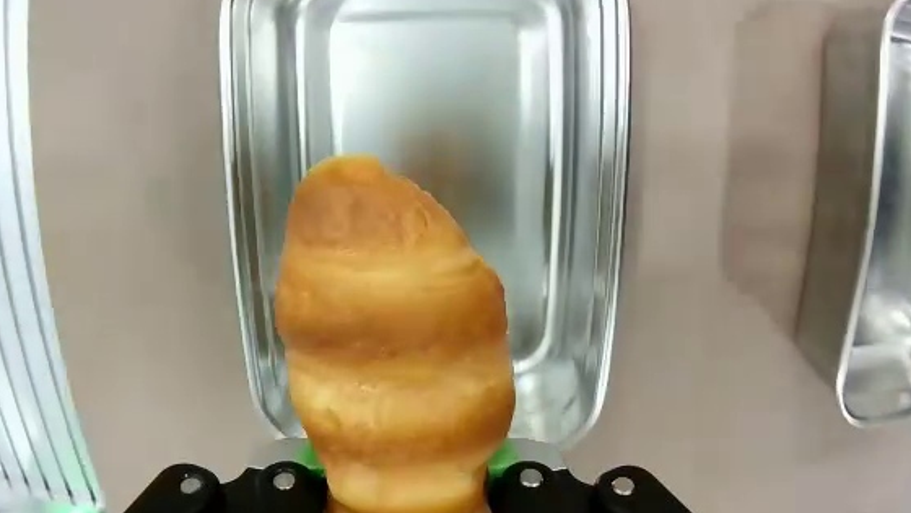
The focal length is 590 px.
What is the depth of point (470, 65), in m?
0.22
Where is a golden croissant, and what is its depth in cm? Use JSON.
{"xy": [389, 303], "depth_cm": 9.7}
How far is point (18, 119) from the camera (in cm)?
38.2
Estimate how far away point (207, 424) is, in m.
0.28
